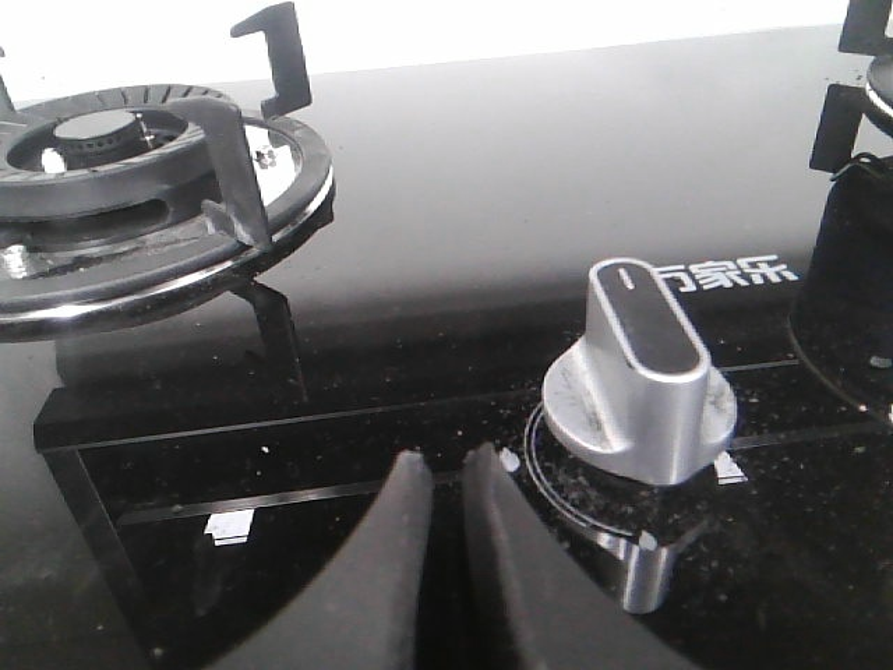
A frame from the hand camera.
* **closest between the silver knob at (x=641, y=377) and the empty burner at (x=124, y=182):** silver knob
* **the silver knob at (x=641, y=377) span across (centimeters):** 3.9
